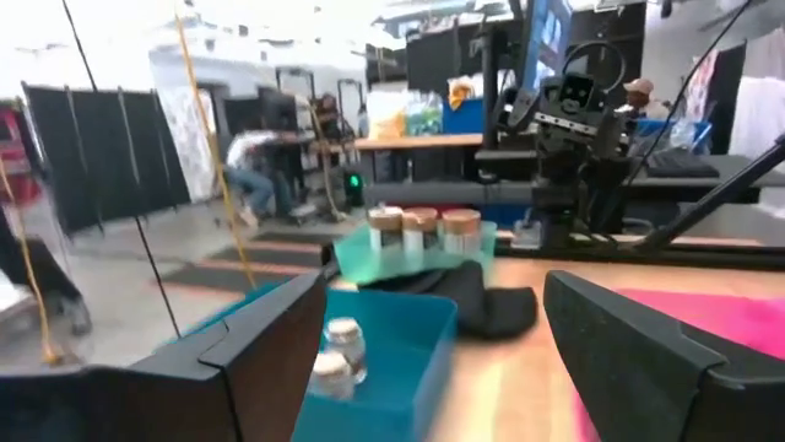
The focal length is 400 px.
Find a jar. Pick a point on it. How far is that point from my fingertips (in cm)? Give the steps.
Where the fingertips would meet: pixel (432, 294), depth ≈ 11.0 cm
Jar: pixel (345, 332), depth ≈ 40.2 cm
Ahead = object depth - fingertip depth = 40.2 - 11.0 = 29.2 cm
Right of the fingertips ≈ -6.1 cm
Down from the fingertips ≈ 9.0 cm
Straight-line distance = √(ahead² + right² + down²) = √(29.2² + (-6.1)² + 9.0²) = 31.2 cm
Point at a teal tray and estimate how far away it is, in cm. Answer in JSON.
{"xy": [366, 265], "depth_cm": 65.5}
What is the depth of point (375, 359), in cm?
45.5
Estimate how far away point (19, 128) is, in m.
2.308
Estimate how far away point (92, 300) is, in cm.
285.8
